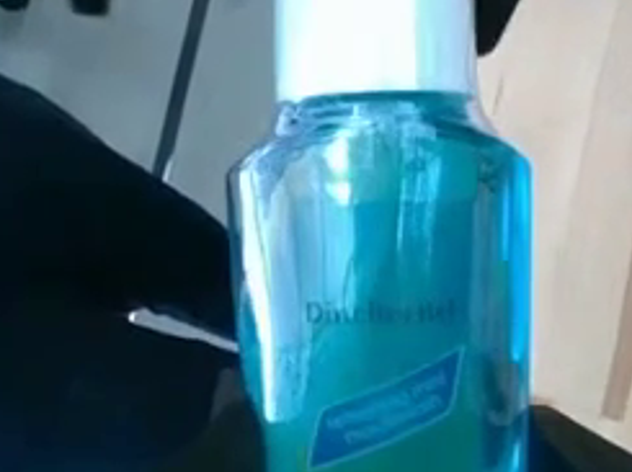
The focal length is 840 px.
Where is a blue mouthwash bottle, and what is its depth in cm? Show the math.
Location: (380, 344)
Endpoints: (238, 306), (530, 306)
Size in pixels = 530 − 238 = 292 px
Actual size ≈ 3.2 cm
Depth = focal length × actual size / size in pixels = 840 × 3.2 / 292 = 9.2 cm
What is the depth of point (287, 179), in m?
0.087
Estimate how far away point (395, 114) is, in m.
0.086
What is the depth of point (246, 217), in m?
0.092
